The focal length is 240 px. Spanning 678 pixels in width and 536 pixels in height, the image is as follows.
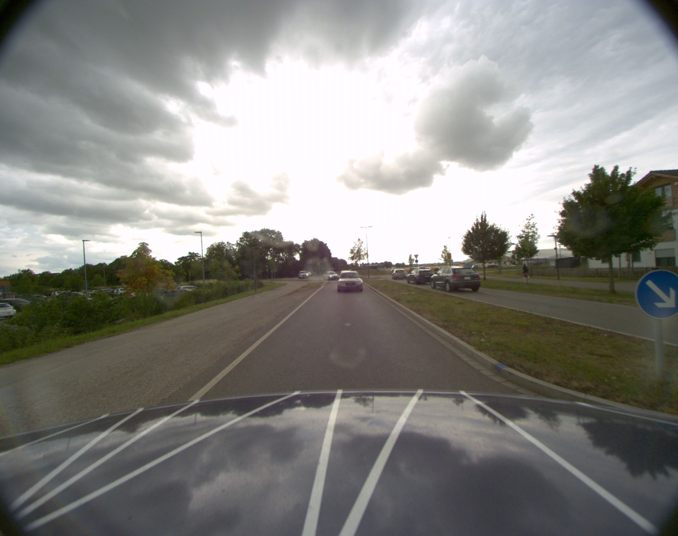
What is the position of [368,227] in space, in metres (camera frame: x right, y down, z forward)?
(4.44, -6.94, 37.92)

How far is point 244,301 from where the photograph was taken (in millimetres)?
15563

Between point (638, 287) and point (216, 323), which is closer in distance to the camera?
point (216, 323)

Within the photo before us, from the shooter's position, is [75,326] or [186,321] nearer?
[186,321]

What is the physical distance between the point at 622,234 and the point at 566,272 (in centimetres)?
1909

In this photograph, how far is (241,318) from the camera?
9.67 meters

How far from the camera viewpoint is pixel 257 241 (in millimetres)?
72724

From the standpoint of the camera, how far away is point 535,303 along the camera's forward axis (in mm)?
9972

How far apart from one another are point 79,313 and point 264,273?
227ft

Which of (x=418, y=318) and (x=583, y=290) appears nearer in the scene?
(x=418, y=318)

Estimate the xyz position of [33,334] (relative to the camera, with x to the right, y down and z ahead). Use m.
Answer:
(-10.61, 2.22, 8.23)

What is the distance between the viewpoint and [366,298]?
1325 centimetres

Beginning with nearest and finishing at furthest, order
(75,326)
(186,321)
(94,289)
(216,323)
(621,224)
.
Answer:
(216,323) < (186,321) < (75,326) < (621,224) < (94,289)

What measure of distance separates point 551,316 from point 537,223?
2606 centimetres

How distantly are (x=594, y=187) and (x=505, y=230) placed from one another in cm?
1118

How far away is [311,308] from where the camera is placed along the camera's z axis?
10552mm

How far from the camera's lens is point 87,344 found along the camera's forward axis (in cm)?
678

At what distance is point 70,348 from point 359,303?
9.47 metres

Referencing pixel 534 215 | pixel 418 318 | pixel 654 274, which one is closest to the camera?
pixel 418 318

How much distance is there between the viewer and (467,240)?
24589 millimetres

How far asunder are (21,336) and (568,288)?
28458 millimetres

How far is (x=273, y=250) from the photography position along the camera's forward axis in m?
79.1

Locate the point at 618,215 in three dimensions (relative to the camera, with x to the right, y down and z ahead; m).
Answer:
(13.66, -2.70, 11.68)
